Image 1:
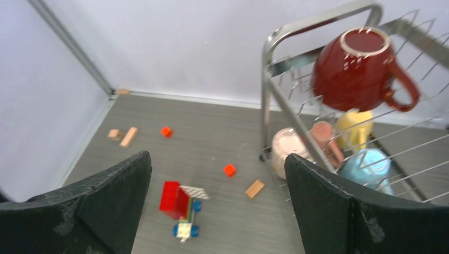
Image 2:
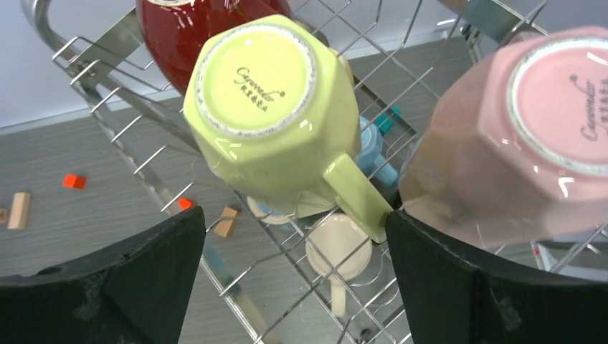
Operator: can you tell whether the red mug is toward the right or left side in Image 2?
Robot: left
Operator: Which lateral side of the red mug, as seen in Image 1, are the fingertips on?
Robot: left
